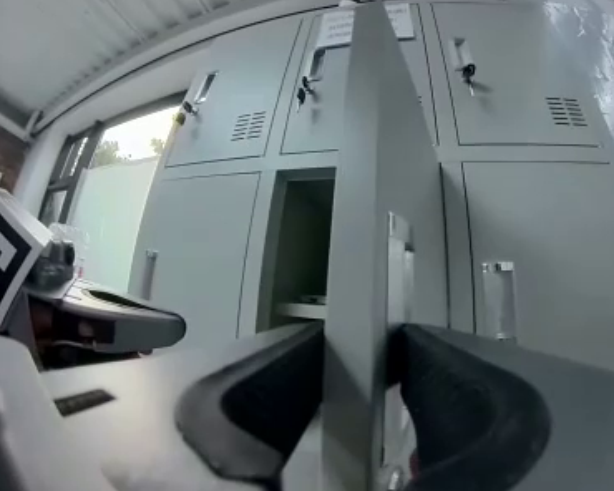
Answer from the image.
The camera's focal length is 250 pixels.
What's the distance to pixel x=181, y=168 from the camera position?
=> 19.3 in
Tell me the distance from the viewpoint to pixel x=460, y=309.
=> 10.6 in
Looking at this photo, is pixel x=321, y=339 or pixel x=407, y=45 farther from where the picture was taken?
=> pixel x=407, y=45
